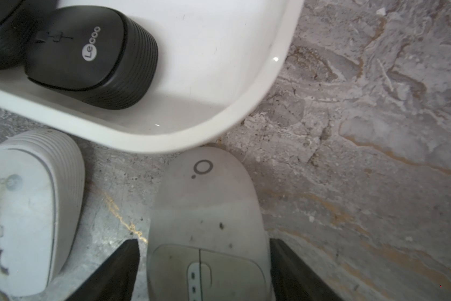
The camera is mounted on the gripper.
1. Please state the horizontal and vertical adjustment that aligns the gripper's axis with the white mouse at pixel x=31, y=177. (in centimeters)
Along its own axes, the gripper should go toward the white mouse at pixel x=31, y=177 by 10.2 centimeters to the left and 2.5 centimeters up.
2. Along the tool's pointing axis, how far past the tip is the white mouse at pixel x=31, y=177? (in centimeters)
Depth-wise, along the approach, the white mouse at pixel x=31, y=177 lies in front of the fingers by 2.3 centimeters.
